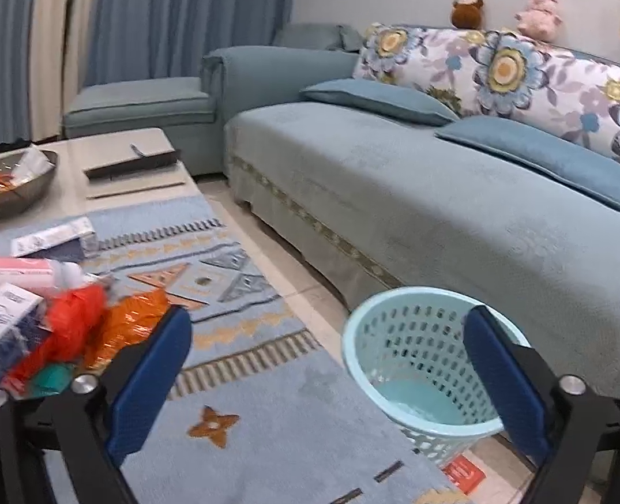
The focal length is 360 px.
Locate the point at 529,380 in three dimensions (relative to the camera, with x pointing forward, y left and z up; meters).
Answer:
(0.072, -0.053, -0.034)

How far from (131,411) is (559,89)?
3.938ft

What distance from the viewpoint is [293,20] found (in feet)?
7.709

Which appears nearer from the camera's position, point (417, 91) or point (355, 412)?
point (355, 412)

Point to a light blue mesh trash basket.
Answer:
(425, 366)

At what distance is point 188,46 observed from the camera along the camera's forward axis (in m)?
2.132

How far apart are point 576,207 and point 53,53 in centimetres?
275.6

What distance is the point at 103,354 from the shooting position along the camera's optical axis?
29.7 cm

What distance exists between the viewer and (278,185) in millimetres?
1143

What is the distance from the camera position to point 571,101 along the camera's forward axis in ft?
2.538

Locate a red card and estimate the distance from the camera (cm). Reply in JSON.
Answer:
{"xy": [464, 470], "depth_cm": 50.8}

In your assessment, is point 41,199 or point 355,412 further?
point 41,199

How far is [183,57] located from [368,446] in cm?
263.0

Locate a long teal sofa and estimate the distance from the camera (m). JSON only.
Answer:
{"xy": [448, 199], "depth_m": 0.661}

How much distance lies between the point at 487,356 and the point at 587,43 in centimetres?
145.2

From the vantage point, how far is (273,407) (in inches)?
11.26

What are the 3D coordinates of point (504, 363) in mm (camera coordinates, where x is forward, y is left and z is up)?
(83, -52, -32)

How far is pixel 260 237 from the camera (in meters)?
1.297

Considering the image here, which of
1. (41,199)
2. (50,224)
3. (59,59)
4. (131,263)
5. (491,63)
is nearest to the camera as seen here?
(131,263)

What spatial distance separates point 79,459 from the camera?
49 millimetres
